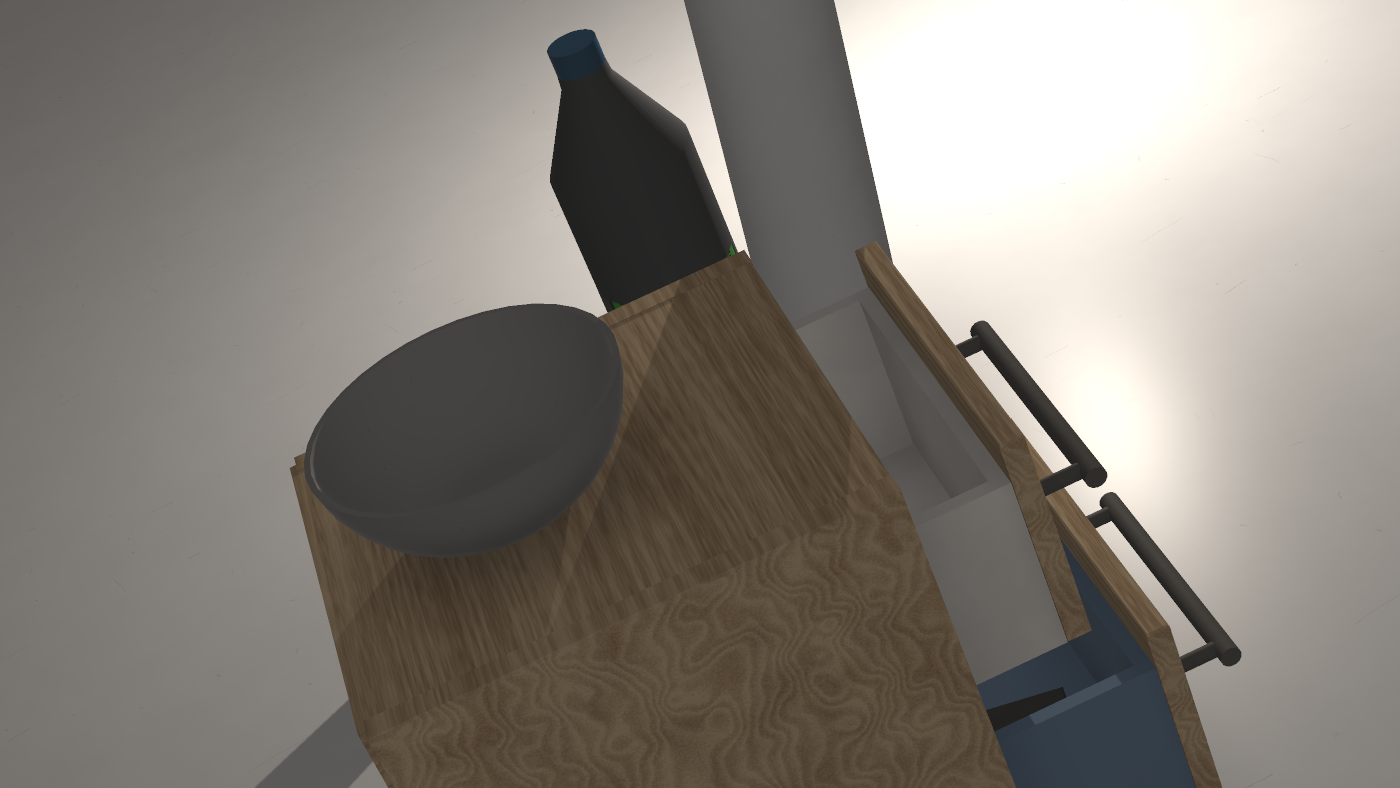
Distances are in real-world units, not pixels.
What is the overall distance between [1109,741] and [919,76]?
0.866 metres

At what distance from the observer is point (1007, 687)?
1376 mm

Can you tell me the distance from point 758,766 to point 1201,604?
0.267 m

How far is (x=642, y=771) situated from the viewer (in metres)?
1.132

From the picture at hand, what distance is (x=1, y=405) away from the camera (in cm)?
207.5

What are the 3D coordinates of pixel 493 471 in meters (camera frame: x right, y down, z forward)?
(-0.097, 0.036, 1.210)

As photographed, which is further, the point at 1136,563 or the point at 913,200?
the point at 913,200

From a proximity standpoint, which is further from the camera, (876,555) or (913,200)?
(913,200)

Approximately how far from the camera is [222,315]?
81.43 inches

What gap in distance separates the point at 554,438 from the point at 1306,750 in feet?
1.340

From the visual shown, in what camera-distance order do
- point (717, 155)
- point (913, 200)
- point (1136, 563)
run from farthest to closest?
point (717, 155) > point (913, 200) > point (1136, 563)

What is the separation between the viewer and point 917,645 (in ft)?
3.736

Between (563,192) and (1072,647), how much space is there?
0.401 metres

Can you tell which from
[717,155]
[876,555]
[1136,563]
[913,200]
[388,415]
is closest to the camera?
[876,555]

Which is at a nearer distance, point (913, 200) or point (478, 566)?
point (478, 566)

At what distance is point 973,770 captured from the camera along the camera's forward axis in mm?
1181

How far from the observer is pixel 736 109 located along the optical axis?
1330 millimetres

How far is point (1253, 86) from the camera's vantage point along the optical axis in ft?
5.931

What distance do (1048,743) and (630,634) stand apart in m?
0.235

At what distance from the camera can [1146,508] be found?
1480 millimetres

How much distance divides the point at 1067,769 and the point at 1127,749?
0.101 feet

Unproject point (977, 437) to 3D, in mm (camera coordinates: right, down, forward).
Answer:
(126, 20, 1172)

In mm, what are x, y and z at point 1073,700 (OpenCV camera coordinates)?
(175, 143, 1211)
